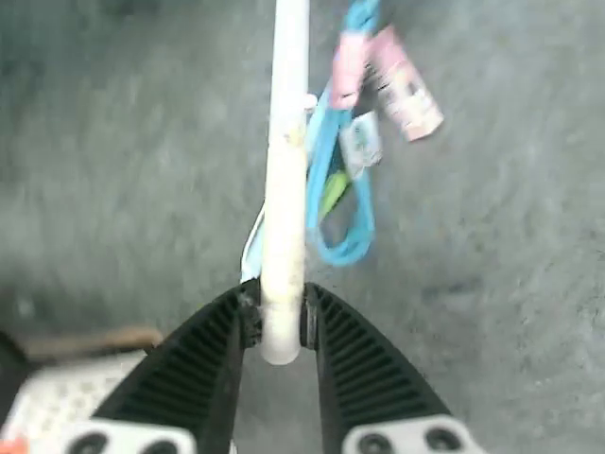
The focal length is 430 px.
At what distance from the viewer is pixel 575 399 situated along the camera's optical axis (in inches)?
11.56

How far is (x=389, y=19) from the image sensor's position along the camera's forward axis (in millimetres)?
240

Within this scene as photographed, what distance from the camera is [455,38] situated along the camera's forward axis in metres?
0.251

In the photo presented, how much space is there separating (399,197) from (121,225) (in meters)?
0.154

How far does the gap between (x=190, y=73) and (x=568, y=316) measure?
28.0 cm

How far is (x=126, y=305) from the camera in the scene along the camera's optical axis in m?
0.223

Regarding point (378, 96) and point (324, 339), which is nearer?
point (324, 339)

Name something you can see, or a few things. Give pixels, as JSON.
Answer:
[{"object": "white pen", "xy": [286, 170]}]

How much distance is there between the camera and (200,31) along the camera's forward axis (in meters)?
0.218

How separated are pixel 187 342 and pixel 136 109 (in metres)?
0.155

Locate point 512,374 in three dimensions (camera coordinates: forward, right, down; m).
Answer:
(0.280, 0.132, 0.096)

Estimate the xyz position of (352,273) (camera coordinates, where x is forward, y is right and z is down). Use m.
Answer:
(0.250, 0.024, 0.027)

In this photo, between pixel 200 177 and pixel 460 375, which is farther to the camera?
pixel 460 375

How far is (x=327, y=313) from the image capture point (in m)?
0.120

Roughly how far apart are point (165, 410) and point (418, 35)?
236mm

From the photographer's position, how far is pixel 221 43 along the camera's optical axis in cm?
22.1

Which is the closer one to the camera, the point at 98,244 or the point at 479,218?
the point at 98,244

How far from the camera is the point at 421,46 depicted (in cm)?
24.6
